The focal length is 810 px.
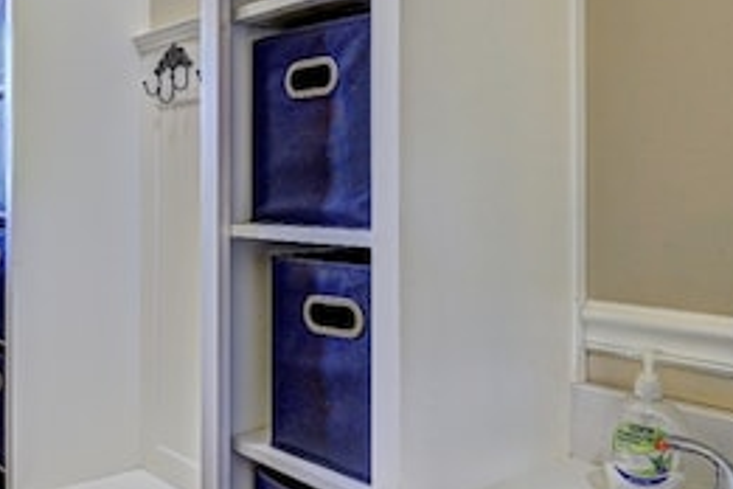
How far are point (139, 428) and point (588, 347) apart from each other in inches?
55.4

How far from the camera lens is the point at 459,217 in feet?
3.87

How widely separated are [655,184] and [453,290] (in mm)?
386

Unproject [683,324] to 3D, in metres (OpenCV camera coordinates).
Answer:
(0.47, 0.12, 1.28)

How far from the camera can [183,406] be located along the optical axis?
2.16 meters

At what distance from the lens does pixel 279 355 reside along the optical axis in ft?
4.32

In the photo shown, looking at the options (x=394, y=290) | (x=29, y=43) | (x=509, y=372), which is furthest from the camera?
(x=29, y=43)

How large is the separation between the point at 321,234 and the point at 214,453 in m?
0.45

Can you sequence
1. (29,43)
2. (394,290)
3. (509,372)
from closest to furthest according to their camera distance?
(394,290), (509,372), (29,43)

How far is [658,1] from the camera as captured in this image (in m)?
1.29

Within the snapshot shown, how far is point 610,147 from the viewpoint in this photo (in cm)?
136

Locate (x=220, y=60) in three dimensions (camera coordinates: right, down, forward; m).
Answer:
(-0.25, -0.31, 1.32)

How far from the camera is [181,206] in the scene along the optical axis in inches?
84.5

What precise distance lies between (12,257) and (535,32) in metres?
1.43

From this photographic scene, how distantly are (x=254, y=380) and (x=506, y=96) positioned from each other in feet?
2.07

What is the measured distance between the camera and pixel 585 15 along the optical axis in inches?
53.8

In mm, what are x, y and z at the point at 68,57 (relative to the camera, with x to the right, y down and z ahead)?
(-806, -505, 2086)

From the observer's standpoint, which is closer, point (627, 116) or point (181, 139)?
point (627, 116)

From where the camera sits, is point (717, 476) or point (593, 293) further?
point (593, 293)

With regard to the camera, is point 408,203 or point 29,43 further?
point 29,43

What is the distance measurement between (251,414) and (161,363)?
0.91m

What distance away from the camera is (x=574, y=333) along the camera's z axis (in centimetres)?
140

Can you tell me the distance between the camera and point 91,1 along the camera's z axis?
212 centimetres
